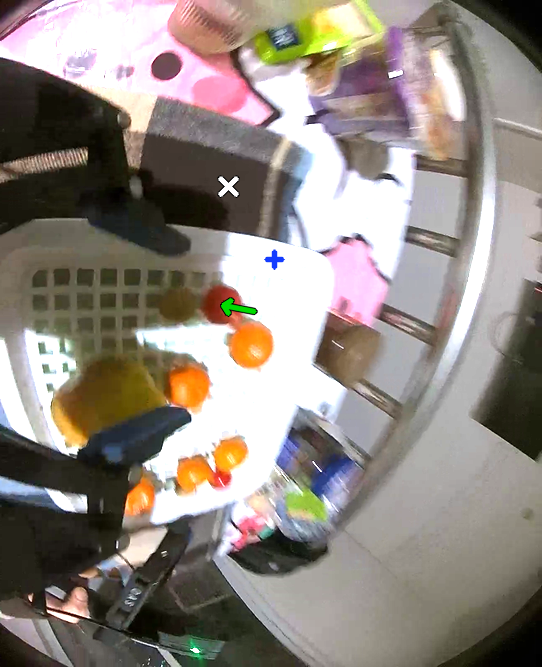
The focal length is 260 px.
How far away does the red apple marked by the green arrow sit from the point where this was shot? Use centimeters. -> From where the picture was taken, the red apple marked by the green arrow is about 16.6 cm away.
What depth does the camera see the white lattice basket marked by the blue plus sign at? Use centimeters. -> From where the picture was taken, the white lattice basket marked by the blue plus sign is about 17.4 cm away.
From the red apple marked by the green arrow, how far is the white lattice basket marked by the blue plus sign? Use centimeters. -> Straight-line distance, the red apple marked by the green arrow to the white lattice basket marked by the blue plus sign: 4.9 cm.
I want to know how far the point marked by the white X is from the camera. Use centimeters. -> The depth of the point marked by the white X is 16.4 cm.
